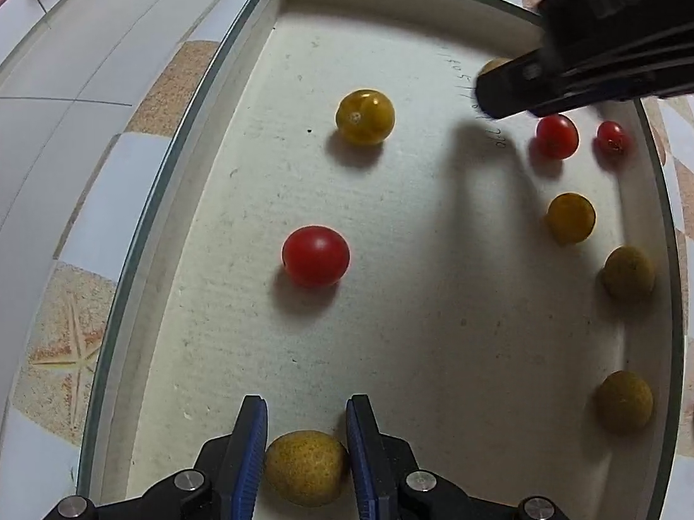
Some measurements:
> Which one is farther, camera-wise: the yellow tomato @ column 364, row 117 or the shallow white tray @ column 279, row 40?
shallow white tray
> Judging by the image, how wide do you think the red tomato @ column 315, row 256 is (centimeters)? Round it. Number only.
2
> Next, the distance between the yellow tomato @ column 364, row 117 and the red tomato @ column 315, row 256. Use centimeters. Round it. Number only.
6
